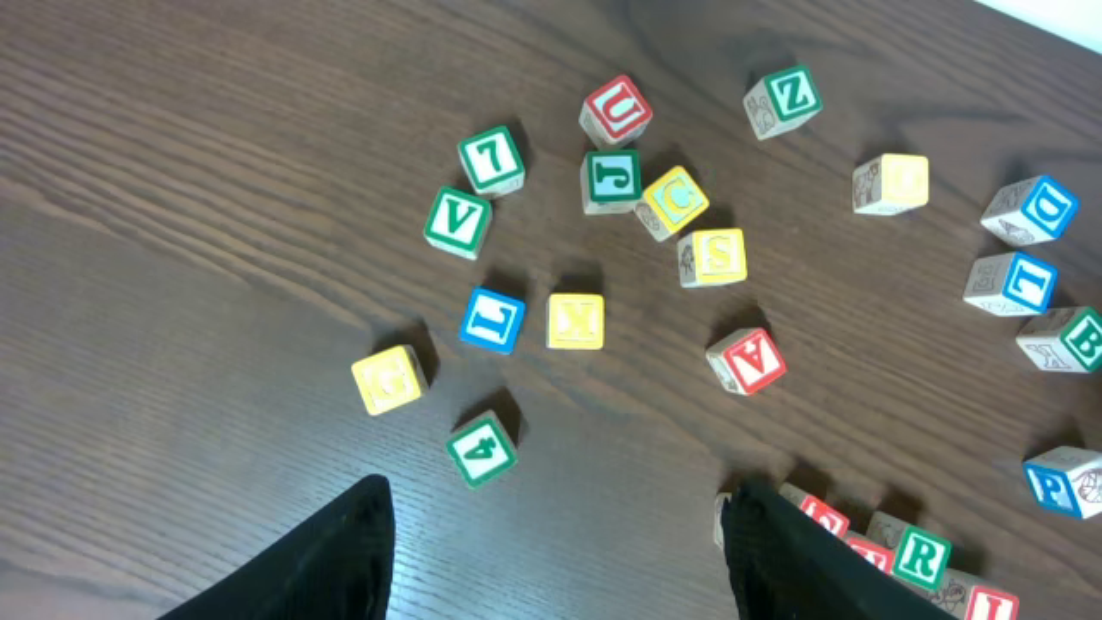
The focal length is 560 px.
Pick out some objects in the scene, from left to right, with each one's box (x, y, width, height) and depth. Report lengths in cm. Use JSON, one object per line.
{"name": "yellow letter block", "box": [351, 346, 76, 69], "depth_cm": 30.2}
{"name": "green letter block", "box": [424, 188, 68, 72], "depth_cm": 31.0}
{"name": "blue letter block", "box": [460, 288, 65, 67], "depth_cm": 30.7}
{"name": "yellow letter block", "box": [548, 293, 56, 57], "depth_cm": 31.2}
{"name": "red letter block", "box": [579, 76, 74, 74], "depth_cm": 32.1}
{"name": "green letter block", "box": [580, 150, 62, 65], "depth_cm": 31.8}
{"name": "yellow letter block", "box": [637, 165, 72, 76], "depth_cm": 32.0}
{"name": "yellow letter block", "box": [677, 229, 70, 59], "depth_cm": 32.2}
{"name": "green letter block", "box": [744, 65, 79, 75], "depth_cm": 33.0}
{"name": "yellow letter block", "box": [852, 153, 78, 62], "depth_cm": 33.2}
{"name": "green letter block", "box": [894, 527, 58, 64], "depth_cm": 32.2}
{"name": "blue letter block", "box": [1004, 253, 53, 60], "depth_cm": 33.6}
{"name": "blue letter block", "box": [1023, 463, 58, 55], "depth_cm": 34.2}
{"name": "blue letter block", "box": [1023, 176, 57, 63], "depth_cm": 34.0}

